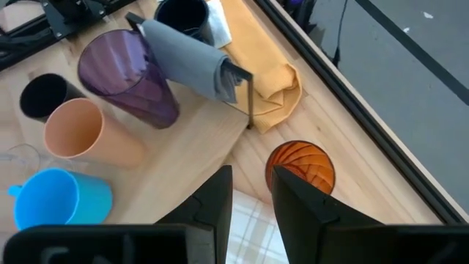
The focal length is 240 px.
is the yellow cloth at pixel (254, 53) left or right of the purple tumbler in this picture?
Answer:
right
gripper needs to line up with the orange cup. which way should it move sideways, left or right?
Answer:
left
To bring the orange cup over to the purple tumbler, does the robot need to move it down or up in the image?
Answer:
up
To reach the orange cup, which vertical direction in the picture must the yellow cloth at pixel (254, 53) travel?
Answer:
down
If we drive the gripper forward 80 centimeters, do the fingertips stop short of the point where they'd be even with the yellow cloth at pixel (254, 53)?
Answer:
No.
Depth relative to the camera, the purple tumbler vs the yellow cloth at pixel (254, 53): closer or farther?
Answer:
closer
